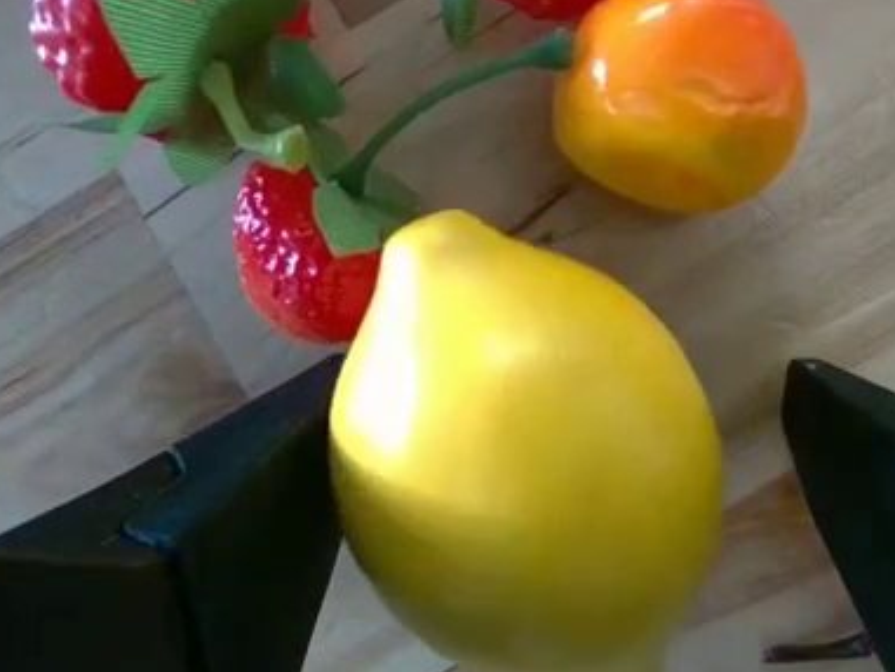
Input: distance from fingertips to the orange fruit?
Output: 4.7 cm.
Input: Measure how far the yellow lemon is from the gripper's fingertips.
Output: 3.9 cm.
